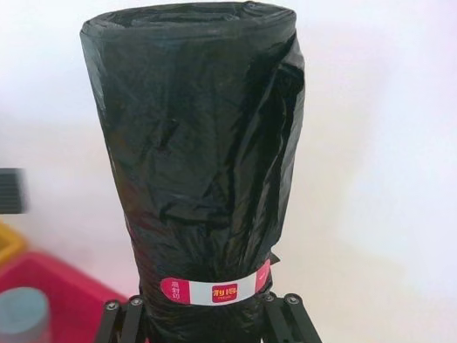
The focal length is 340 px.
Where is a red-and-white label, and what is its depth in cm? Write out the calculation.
Position in the image: (183, 291)
Opposite edges: (166, 296), (267, 278)
Size in pixels = sqrt((267 - 166)**2 + (296 - 278)**2) = 103 px
Actual size ~ 3.2 cm
Distance = focal length * actual size / size in pixels = 340 * 3.2 / 103 = 10.6 cm
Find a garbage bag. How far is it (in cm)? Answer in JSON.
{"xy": [199, 82], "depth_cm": 6.6}
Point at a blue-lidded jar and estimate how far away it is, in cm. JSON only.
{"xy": [17, 316], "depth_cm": 28.8}
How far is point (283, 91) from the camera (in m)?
0.071
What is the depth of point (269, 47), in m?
0.066
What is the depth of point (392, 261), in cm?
19.6
